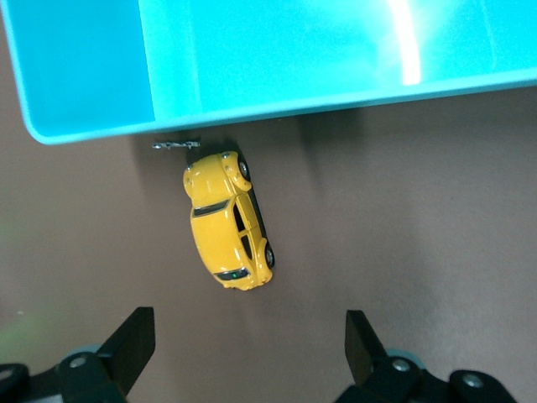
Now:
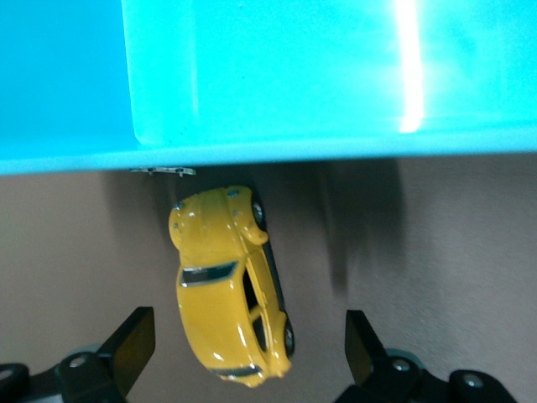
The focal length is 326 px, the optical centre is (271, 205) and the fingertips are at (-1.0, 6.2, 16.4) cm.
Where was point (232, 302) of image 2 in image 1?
[227, 224]
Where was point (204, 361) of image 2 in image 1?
[210, 268]
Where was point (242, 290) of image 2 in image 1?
[233, 216]
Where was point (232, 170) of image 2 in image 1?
[225, 140]
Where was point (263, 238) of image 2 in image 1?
[248, 185]
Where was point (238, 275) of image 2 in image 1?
[230, 207]
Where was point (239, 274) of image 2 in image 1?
[231, 207]
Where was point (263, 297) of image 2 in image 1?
[249, 224]
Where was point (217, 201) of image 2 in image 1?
[215, 161]
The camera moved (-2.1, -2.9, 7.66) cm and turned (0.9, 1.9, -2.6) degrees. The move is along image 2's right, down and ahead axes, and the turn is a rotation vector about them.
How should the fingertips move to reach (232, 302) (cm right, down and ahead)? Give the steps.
Same point in image 1: (227, 224)
Lens distortion: small
Without the rotation = (227, 224) rotated by (-0.9, -1.9, 2.6) degrees = (215, 227)
Disparity in y = 227 - 302 = -75 px
Pixels from centre = 227 - 205 = 22 px
Depth = (focal length * move down - pixels from centre * move ahead) / disparity = (326 * (-2.9) - 22 * 7.66) / (-75) = (-945.4 - 168.52) / (-75) = -1113.92 / (-75) = 14.9 cm
Right of the camera = (x - centre x) * depth / focal length = (232 - 271) * 14.9 / 326 = -1.8 cm
Down from the camera = (y - centre y) * depth / focal length = (302 - 205) * 14.9 / 326 = 4.4 cm
Offset = (right, down, depth) - fingertips = (-1.8, 4.4, 14.9) - (-1.0, 6.2, 16.4) = (-0.8, -1.8, -1.5) cm
Is that point where the fingertips would close? no
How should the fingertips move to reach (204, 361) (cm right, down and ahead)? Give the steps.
Same point in image 1: (210, 268)
Lens distortion: small
Without the rotation = (210, 268) rotated by (-0.9, -1.9, 2.6) degrees = (196, 271)
Disparity in y = 271 - 361 = -90 px
Pixels from centre = 271 - 205 = 66 px
Depth = (focal length * move down - pixels from centre * move ahead) / disparity = (326 * (-2.9) - 66 * 7.66) / (-90) = (-945.4 - 505.56) / (-90) = -1450.96 / (-90) = 16.1 cm
Right of the camera = (x - centre x) * depth / focal length = (204 - 271) * 16.1 / 326 = -3.3 cm
Down from the camera = (y - centre y) * depth / focal length = (361 - 205) * 16.1 / 326 = 7.7 cm
Offset = (right, down, depth) - fingertips = (-3.3, 7.7, 16.1) - (-1.0, 6.2, 16.4) = (-2.3, 1.5, -0.3) cm
Is that point where the fingertips would close? maybe
